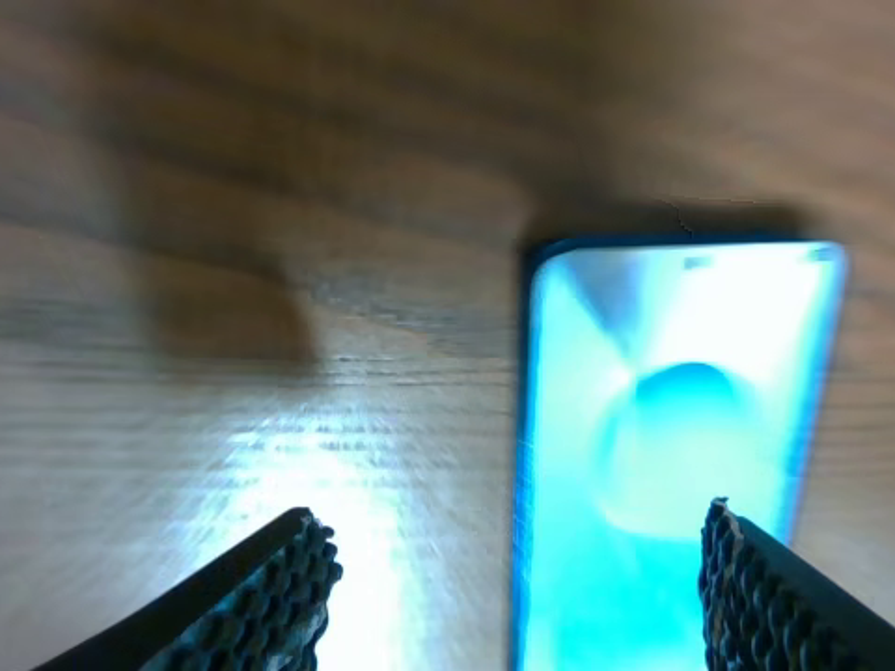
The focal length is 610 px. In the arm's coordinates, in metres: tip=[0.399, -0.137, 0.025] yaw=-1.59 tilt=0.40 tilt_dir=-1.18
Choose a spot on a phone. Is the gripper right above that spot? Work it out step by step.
Phone: at (679, 334)
Spot straight below the gripper: (462, 461)
Offset right in the image ≈ 0.042 m
Offset up in the image ≈ 0.026 m
Image right, in the arm's axes = (cos(yaw), sin(yaw)) = (cos(-1.59), sin(-1.59)) = (-0.019, -1.000)
Image up, in the arm's axes = (-sin(yaw), cos(yaw)) = (1.000, -0.019)
Move = offset right × image right + offset up × image up = 0.042 × (-0.019, -1.000) + 0.026 × (1.000, -0.019) = (0.025, -0.042) m
Target = tip + move = (0.399, -0.137) + (0.025, -0.042) = (0.424, -0.179) m
Distance to move = √(0.025² + (-0.042)²) = 0.049 m
Lined up (within 0.02 m)? 0.049 ≥ 0.02, so no
